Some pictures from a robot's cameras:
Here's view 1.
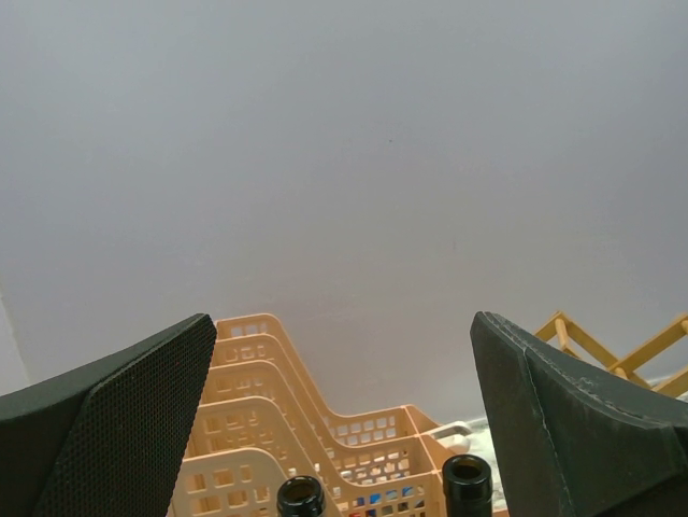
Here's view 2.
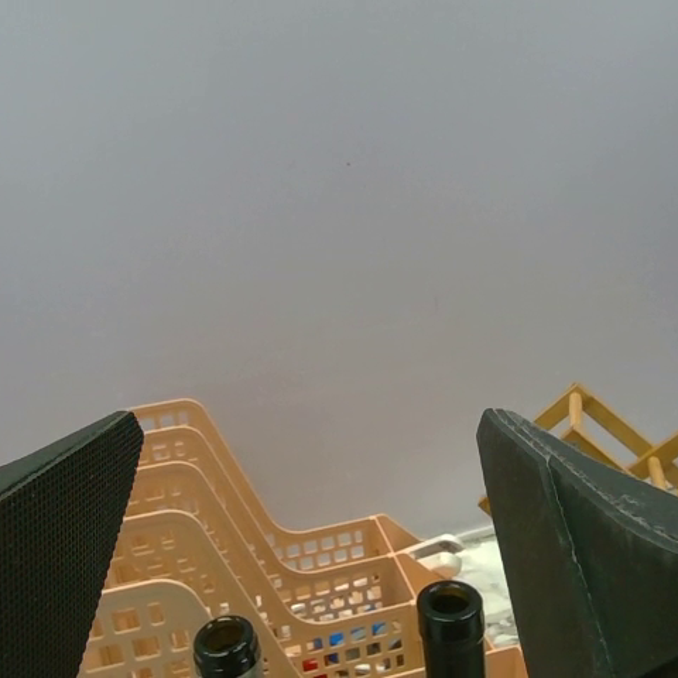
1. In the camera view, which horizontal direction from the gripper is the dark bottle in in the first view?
right
